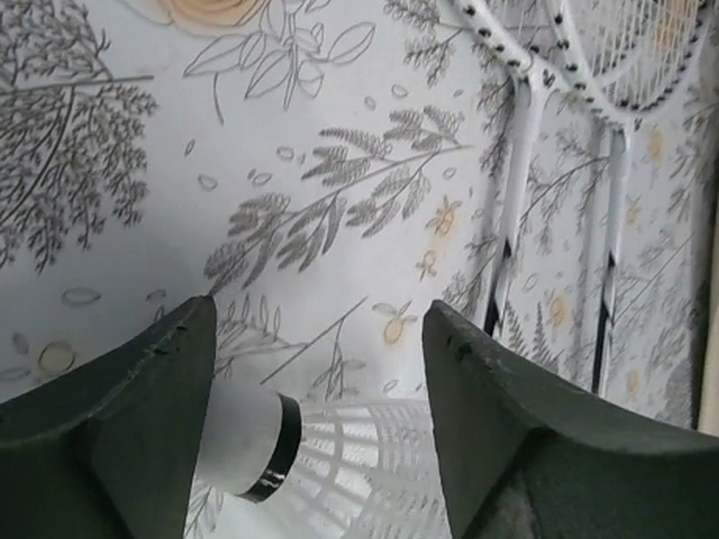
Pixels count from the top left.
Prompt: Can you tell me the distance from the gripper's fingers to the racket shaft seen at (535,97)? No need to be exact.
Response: about 124 millimetres

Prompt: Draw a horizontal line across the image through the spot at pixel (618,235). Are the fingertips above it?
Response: no

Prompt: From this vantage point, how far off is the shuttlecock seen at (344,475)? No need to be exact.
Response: about 196 millimetres

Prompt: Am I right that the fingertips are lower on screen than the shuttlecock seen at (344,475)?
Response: no

